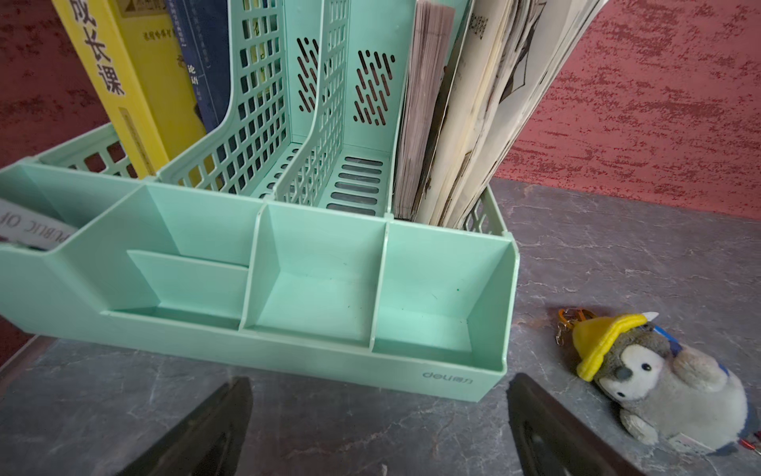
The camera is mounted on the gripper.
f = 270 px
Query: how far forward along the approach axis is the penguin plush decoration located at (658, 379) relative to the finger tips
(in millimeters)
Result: around 48 mm
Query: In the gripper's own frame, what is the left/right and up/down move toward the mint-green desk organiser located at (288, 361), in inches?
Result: 2.3 in left, then 2.4 in down
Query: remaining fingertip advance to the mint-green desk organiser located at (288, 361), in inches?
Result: around 2.3 in
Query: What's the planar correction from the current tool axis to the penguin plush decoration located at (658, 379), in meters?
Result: 0.175 m right, then 0.062 m down
